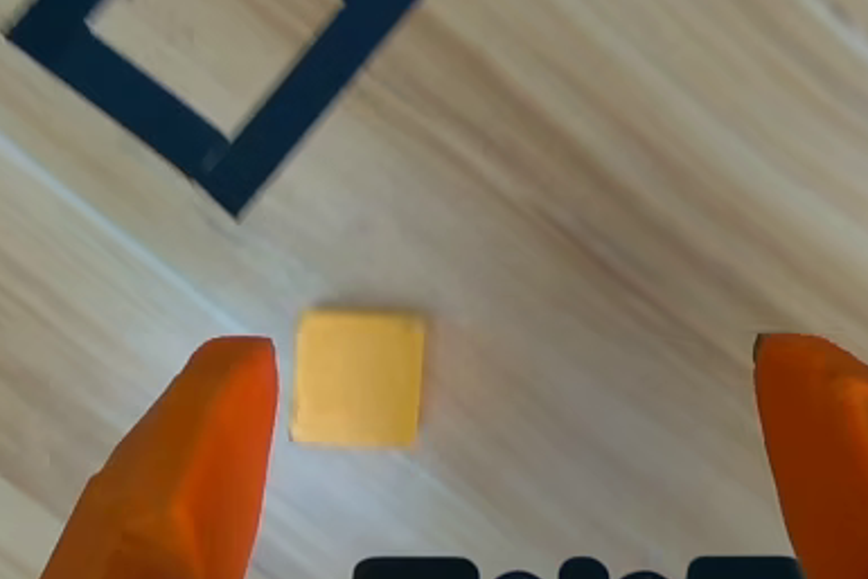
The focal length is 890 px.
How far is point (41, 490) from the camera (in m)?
0.302
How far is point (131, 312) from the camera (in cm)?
30.3
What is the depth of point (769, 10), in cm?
31.1
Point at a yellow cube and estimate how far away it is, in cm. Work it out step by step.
Location: (359, 359)
Opposite edges: (354, 448), (362, 310)
Span in pixels = √((362 − 354)² + (448 − 310)²) = 138 px
Actual span ≈ 4.2 cm
Distance = focal length × actual span ÷ span in pixels = 890 × 4.2 ÷ 138 = 27.1 cm
